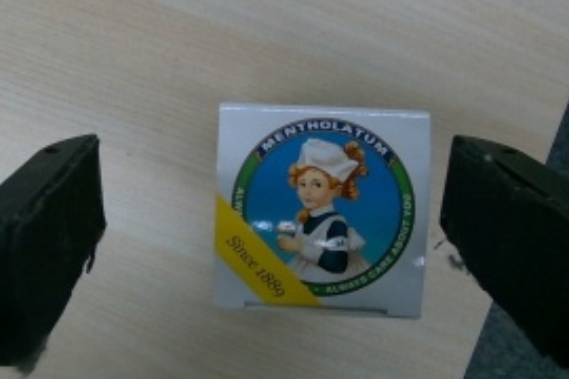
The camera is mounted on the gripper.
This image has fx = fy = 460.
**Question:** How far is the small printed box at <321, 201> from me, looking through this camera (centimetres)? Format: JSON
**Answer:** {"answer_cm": 10}

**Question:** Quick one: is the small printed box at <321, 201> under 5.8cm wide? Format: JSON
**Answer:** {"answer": true}

